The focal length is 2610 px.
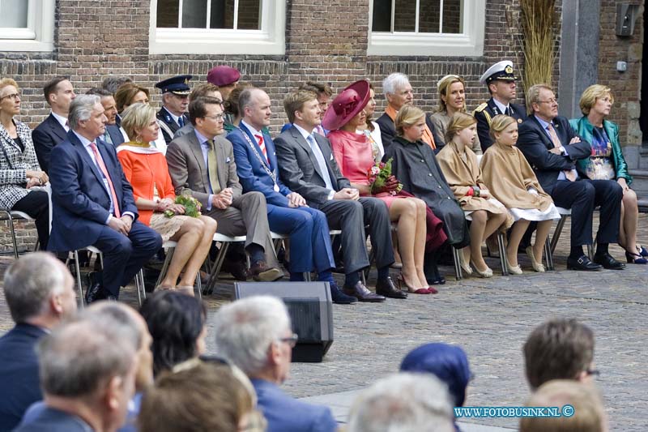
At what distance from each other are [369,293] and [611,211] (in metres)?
4.64

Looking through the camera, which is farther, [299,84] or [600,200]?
[299,84]

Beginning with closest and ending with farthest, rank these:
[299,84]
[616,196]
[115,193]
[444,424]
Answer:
1. [444,424]
2. [115,193]
3. [616,196]
4. [299,84]

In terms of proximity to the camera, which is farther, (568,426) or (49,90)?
(49,90)

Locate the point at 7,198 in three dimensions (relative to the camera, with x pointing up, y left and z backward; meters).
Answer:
(0.13, 2.36, -19.47)

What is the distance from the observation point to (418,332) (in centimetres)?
1717

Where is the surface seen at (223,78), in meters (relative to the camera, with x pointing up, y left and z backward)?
(1.21, 0.88, -23.05)

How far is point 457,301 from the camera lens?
65.0ft

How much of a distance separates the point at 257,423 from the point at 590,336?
187cm

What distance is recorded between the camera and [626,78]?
37.4 metres

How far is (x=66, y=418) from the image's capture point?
6355mm

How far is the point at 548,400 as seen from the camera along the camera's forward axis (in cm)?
592

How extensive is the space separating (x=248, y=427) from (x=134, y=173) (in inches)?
493

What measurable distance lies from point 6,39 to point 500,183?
4.71m

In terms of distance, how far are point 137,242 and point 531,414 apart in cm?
1179

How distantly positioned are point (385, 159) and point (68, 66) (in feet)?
13.4

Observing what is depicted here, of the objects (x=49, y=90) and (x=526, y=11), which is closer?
(x=49, y=90)

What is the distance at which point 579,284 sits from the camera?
2180cm

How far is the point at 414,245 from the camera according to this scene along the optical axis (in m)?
20.7

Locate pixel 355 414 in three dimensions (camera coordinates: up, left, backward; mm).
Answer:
(-418, -67, -5504)

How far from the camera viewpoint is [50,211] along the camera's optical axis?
17937 mm

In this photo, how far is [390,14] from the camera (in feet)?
100.0

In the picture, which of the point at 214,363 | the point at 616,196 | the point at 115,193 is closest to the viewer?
the point at 214,363
